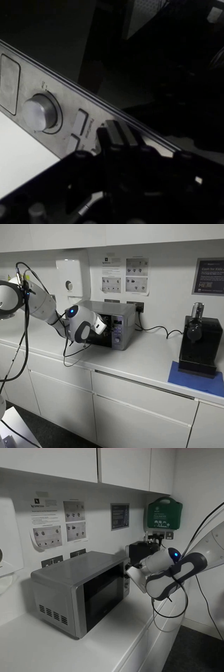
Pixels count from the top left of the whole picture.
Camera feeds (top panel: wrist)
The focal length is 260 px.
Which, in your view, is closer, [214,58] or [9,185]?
[214,58]

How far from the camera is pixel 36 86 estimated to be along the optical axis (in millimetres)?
216

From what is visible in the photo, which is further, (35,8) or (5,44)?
(5,44)

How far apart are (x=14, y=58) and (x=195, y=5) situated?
0.15 metres

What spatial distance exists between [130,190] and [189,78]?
3.05 inches

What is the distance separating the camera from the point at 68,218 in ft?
0.36

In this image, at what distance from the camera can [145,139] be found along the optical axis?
0.573 feet

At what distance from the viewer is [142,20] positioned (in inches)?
5.84

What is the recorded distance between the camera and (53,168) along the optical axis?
0.11 m

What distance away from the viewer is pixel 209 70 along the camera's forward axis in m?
0.14

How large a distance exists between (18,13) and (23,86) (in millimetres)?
63

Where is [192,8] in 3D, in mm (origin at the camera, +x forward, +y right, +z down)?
(134, 39, -51)

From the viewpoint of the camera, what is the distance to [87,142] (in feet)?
0.67

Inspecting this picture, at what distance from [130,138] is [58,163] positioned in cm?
4.9

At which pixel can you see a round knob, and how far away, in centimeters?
(40, 113), 21.0 centimeters

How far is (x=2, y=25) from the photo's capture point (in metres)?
0.21

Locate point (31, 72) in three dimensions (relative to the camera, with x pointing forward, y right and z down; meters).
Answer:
(0.214, -0.069, -0.034)

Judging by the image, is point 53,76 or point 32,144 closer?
point 53,76
